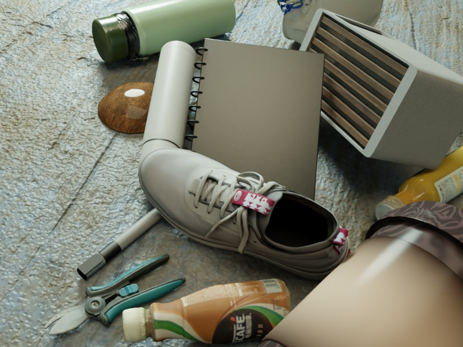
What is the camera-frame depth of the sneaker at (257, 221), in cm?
56.0
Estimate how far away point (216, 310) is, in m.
0.490
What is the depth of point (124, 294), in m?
0.535
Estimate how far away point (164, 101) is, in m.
0.670
